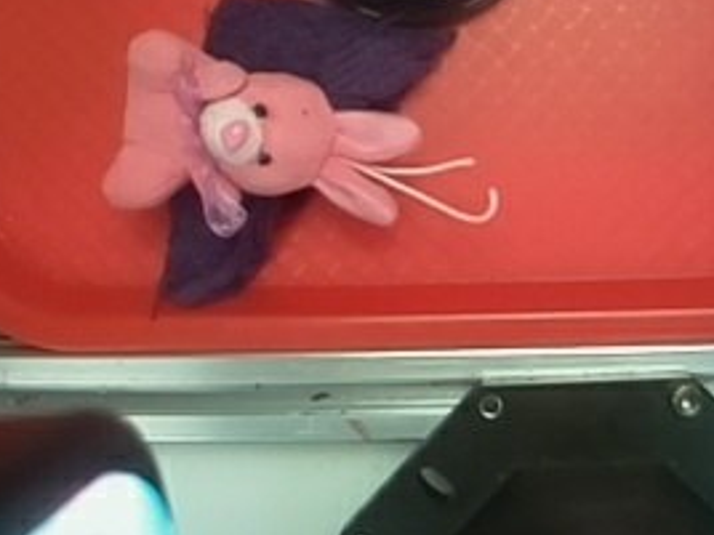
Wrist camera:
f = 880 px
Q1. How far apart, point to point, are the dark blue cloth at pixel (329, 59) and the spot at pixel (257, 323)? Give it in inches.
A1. 3.4

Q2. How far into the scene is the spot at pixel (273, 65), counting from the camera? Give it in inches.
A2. 11.1

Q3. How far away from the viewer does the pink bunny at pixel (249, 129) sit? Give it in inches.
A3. 10.4

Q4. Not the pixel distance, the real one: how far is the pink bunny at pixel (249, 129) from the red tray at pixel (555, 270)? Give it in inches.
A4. 4.2

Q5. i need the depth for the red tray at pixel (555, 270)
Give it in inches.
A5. 11.2

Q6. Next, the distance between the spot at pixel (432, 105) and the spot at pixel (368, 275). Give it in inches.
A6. 2.3

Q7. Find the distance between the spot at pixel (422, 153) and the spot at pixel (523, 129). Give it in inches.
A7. 1.3

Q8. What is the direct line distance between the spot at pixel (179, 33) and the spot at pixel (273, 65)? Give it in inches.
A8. 1.5

